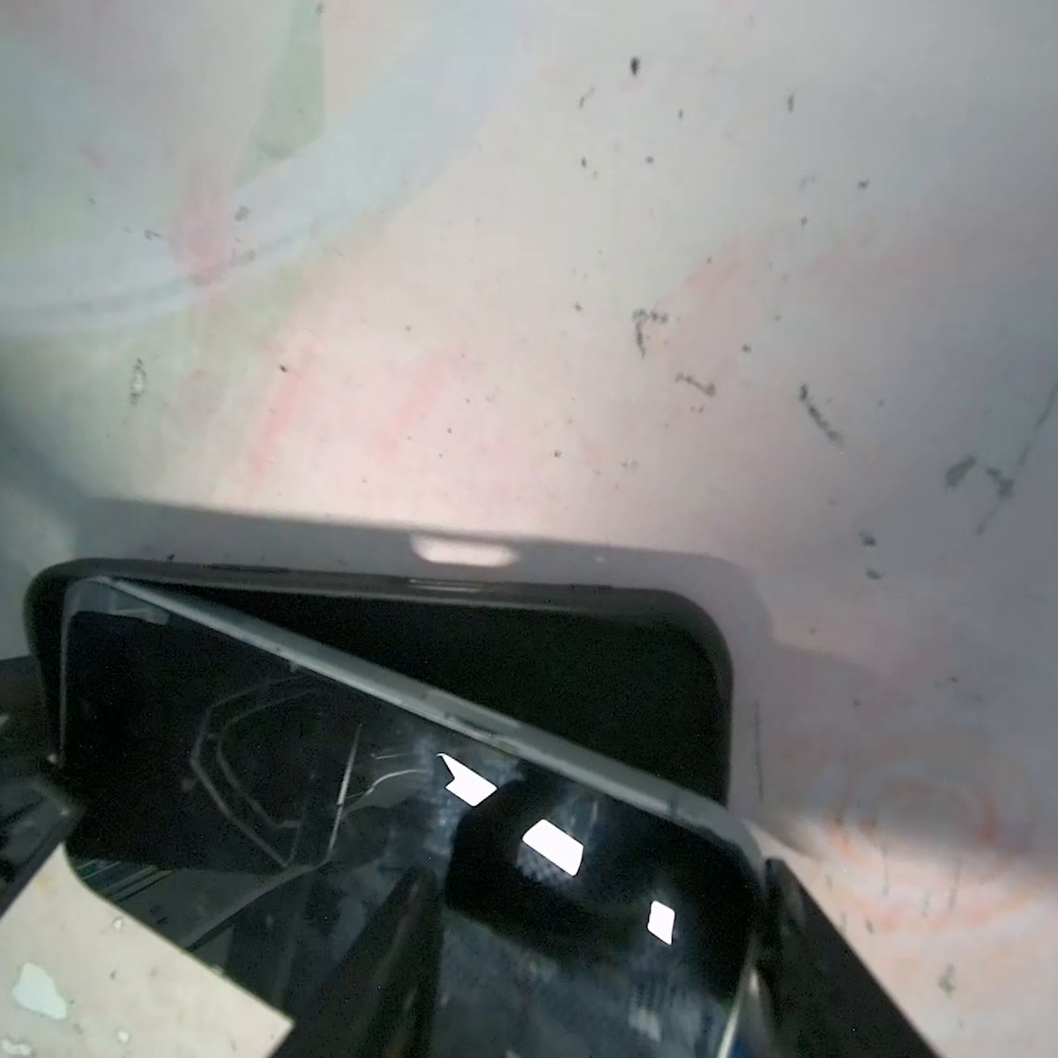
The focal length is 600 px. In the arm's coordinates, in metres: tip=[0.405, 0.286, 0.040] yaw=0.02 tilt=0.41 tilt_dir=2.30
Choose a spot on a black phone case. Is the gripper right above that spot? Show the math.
Black phone case: pixel (551, 659)
Where the gripper would land: (612, 808)
Offset right in the picture ≈ -0.009 m
Offset up in the picture ≈ 0.030 m
Picture right, in the arm's axes = (cos(yaw), sin(yaw)) = (cos(0.02), sin(0.02)) = (1.000, 0.020)
Picture up, in the arm's axes = (-sin(yaw), cos(yaw)) = (-0.020, 1.000)
Move = offset right · picture right + offset up · picture up = -0.009 · (1.000, 0.020) + 0.030 · (-0.020, 1.000) = (-0.010, 0.030) m
Goal = tip + move = (0.405, 0.286) + (-0.010, 0.030) = (0.395, 0.316) m
Length of the move = √((-0.010)² + 0.030²) = 0.032 m
Lined up (within 0.02 m)? 0.032 ≥ 0.02, so no
